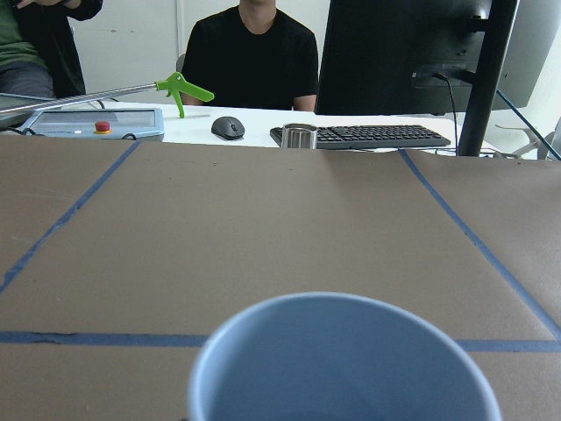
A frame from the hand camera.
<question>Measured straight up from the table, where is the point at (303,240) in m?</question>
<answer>approx. 0.000 m</answer>
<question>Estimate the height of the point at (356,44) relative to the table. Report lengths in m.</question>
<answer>approx. 0.146 m</answer>
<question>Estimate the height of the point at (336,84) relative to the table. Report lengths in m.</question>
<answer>approx. 0.085 m</answer>
